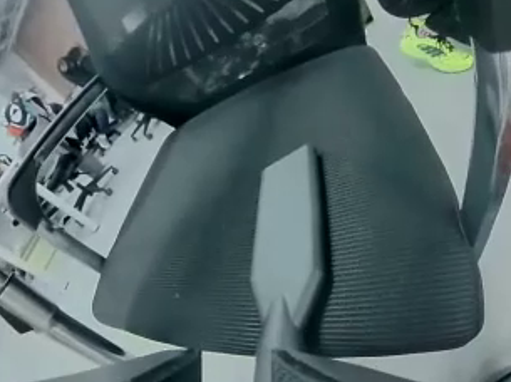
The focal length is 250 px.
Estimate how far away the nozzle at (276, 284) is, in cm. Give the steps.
Real size ~ 5.8 cm
Edges: (251, 284), (323, 285)
Apparent size = sqrt((323 - 251)**2 + (285 - 284)**2) = 72 px
Depth = focal length * real size / apparent size = 250 * 5.8 / 72 = 20.1 cm
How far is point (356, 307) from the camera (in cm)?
16.8
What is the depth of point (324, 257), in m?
0.198
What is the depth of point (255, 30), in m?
0.352
